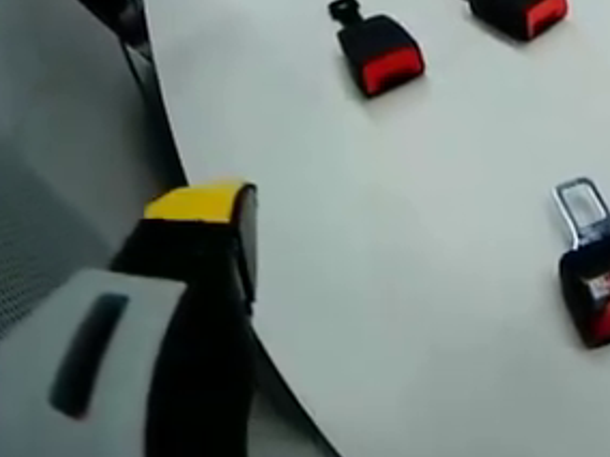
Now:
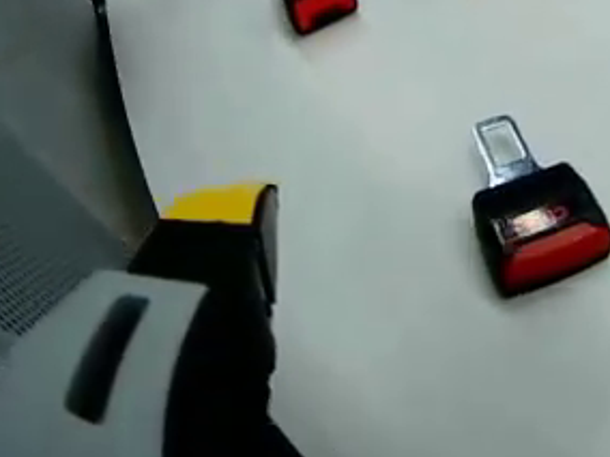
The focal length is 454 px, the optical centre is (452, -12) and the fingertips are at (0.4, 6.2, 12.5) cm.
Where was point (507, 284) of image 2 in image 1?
[596, 336]
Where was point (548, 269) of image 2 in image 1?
out of view
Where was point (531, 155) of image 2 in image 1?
out of view
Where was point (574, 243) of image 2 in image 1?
out of view
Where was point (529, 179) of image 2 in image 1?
out of view
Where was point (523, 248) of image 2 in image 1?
out of view
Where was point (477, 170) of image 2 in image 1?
[559, 231]
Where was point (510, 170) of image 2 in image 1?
[592, 231]
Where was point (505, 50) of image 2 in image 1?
[575, 112]
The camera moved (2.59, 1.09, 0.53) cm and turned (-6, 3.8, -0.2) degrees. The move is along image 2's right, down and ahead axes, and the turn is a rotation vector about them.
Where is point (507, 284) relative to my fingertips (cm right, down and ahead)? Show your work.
Same point in image 1: (596, 336)
Lens distortion: too large to triangulate
Depth by eye ~ 14.5 cm
Right of the camera ~ 2.1 cm
Down from the camera ~ 11.3 cm
Offset = (right, down, depth) - fingertips = (2.1, 11.3, 14.5) - (0.4, 6.2, 12.5) = (1.7, 5.1, 2.0) cm
Would closing now pinch that exact spot? no
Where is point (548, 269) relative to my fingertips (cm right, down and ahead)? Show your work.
Same point in image 1: out of view, so can't triangulate
Depth by eye ~ 14.5 cm
Right of the camera ~ 3.6 cm
Down from the camera ~ 10.6 cm
Offset = (right, down, depth) - fingertips = (3.6, 10.6, 14.5) - (0.4, 6.2, 12.5) = (3.2, 4.4, 2.0) cm
Would closing now pinch that exact spot? no
